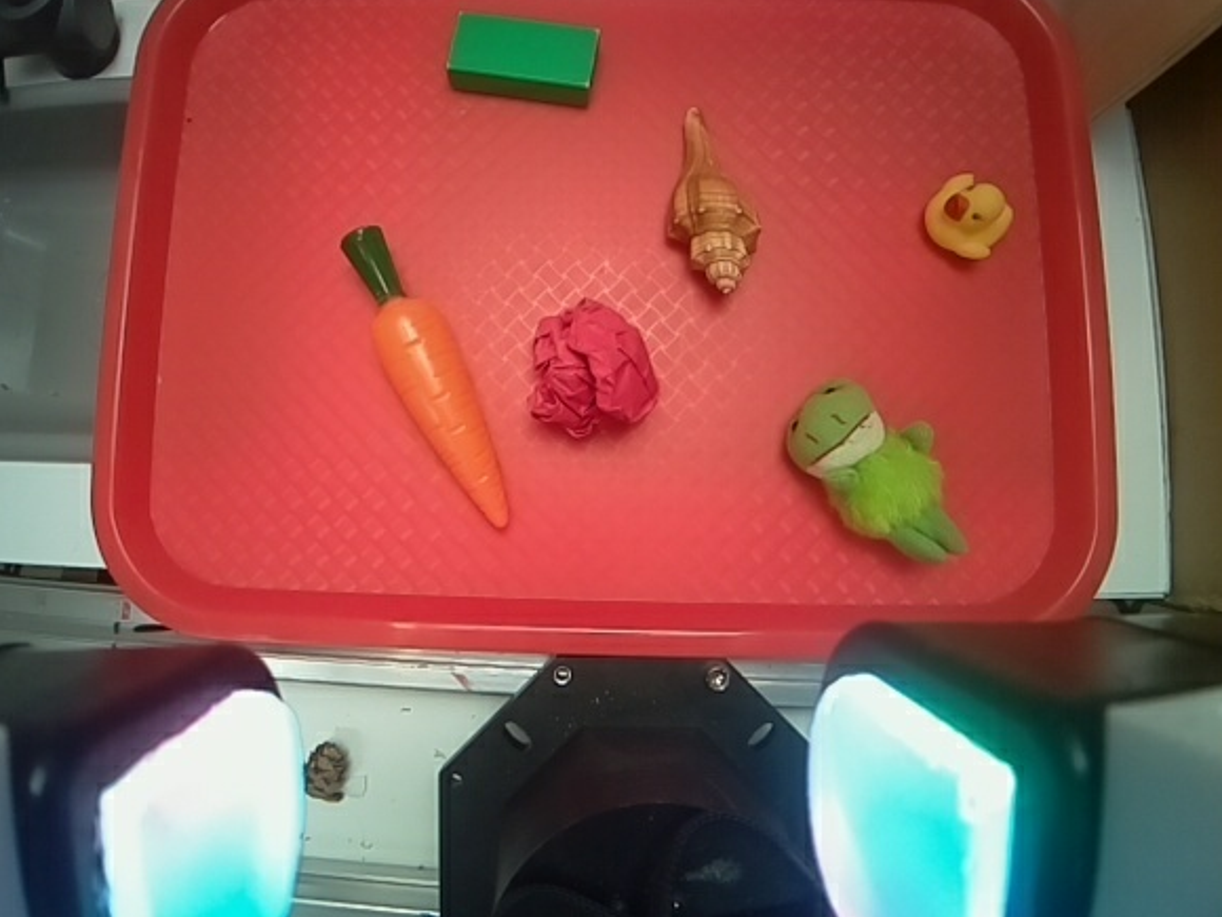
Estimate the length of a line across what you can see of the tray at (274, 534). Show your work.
Physical span: about 41.5 cm
Opposite edges: (111, 284), (1103, 303)
Span in pixels = sqrt((1103 - 111)^2 + (303 - 284)^2) = 992 px
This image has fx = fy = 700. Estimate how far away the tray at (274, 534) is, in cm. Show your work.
Depth = focal length * physical span / span in pixels = 700 * 41.5 / 992 = 29.3 cm
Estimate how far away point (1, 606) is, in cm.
30.2
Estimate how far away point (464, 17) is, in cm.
29.6
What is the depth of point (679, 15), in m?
0.302
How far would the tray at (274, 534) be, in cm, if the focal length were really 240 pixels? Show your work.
Depth = focal length * physical span / span in pixels = 240 * 41.5 / 992 = 10.0 cm
